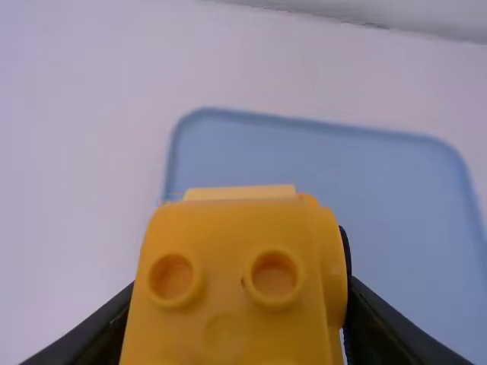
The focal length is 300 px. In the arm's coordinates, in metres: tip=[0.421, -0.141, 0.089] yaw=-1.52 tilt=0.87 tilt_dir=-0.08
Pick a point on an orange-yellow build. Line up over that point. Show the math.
Orange-yellow build: pixel (221, 292)
Spot straight below the gripper: (246, 295)
Gap right in the picture ≈ -0.010 m
Gap up in the picture ≈ 0.000 m
Picture right, in the arm's axes = (cos(yaw), sin(yaw)) = (cos(-1.52), sin(-1.52)) = (0.051, -0.999)
Picture up, in the arm's axes = (-sin(yaw), cos(yaw)) = (0.999, 0.051)
Move = gap right · picture right + gap up · picture up = -0.010 · (0.051, -0.999) + 0.000 · (0.999, 0.051) = (-0.001, 0.010) m
New position = tip + move = (0.421, -0.141) + (-0.001, 0.010) = (0.420, -0.131) m
Length of the move = √((-0.001)² + 0.010²) = 0.010 m
Already lined up (within 0.02 m)? 0.010 < 0.02, so yes
